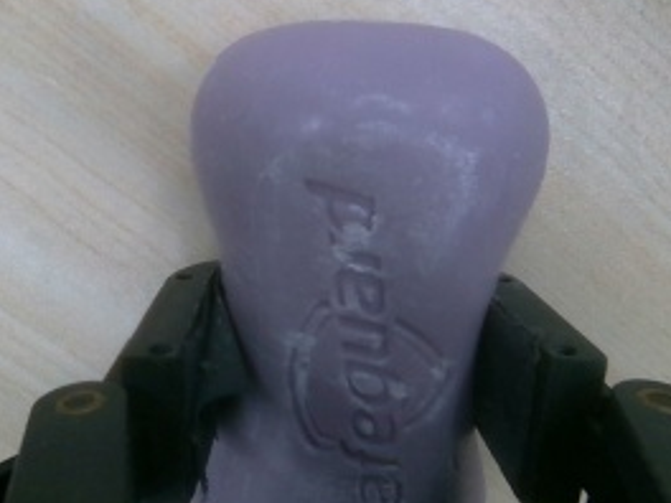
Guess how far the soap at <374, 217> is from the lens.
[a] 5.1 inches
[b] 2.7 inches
[b]

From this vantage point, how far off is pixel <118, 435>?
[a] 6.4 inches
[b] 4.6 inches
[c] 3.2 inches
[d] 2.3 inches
[d]

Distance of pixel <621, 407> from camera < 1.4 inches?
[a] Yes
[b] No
[b]

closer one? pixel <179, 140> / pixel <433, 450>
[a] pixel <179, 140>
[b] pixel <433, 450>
[b]

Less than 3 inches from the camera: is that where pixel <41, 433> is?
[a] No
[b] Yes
[b]

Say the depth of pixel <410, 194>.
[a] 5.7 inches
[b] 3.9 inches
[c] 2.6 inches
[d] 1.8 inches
[c]

